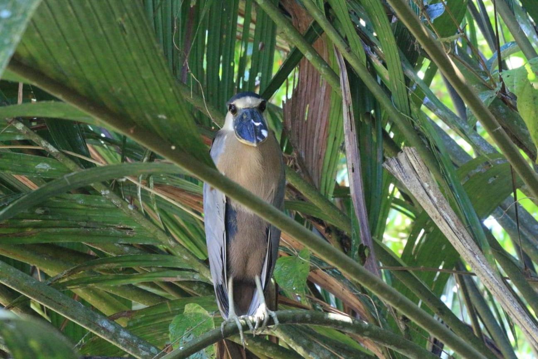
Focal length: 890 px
length of the bird = 0.45 metres
the bird width estimate = 0.14 metres
